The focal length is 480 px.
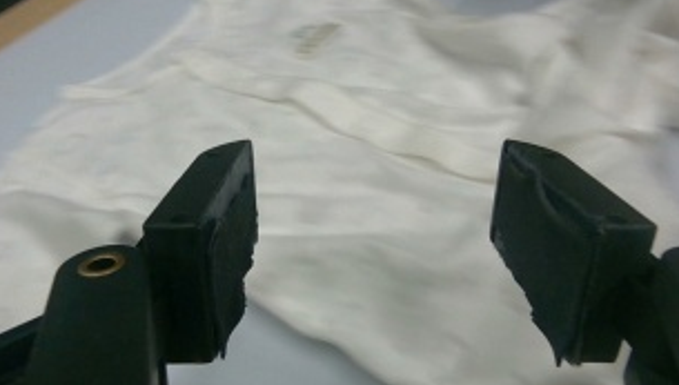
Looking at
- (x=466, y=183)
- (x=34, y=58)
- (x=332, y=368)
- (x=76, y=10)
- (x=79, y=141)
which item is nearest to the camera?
(x=332, y=368)

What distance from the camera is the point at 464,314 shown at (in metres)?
0.183

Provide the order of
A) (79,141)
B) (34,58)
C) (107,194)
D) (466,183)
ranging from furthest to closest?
(34,58)
(79,141)
(107,194)
(466,183)

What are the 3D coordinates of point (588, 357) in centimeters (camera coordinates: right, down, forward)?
(4.2, 2.8, 8.0)

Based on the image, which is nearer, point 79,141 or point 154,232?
point 154,232

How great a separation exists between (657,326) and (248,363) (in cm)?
14.7

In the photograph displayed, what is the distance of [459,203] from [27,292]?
0.648ft

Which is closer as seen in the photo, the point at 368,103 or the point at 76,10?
the point at 368,103

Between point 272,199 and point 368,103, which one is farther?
point 368,103

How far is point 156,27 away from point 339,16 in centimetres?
13.2

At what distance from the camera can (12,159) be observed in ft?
0.899

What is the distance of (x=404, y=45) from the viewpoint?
29.8 centimetres

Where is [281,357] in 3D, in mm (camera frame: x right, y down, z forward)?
(-22, 63, 183)

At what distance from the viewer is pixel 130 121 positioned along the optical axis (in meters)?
0.281

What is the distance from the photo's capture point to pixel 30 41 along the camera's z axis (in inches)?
14.12

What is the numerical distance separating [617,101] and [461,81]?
0.263 ft

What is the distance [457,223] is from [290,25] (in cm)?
19.1

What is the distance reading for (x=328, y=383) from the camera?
17.4 centimetres

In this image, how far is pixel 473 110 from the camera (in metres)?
0.254

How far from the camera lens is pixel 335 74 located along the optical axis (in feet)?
0.943

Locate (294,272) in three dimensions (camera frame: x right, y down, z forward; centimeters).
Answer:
(-1.9, 3.4, 20.5)

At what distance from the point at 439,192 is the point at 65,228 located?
0.182 meters

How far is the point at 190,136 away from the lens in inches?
10.52
